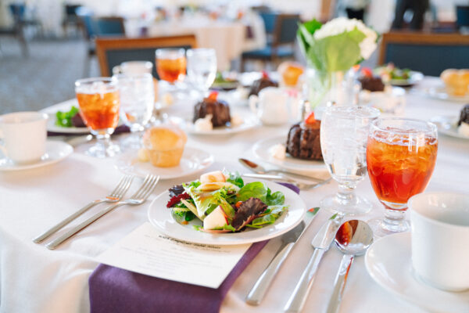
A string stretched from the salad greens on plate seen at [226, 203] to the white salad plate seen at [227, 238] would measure 0.054 metres.
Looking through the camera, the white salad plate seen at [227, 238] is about 0.701 metres away.
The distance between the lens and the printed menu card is 0.688 metres.
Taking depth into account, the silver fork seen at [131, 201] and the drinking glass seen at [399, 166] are 0.346 metres apart.
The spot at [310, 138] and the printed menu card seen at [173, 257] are 0.368 metres apart.
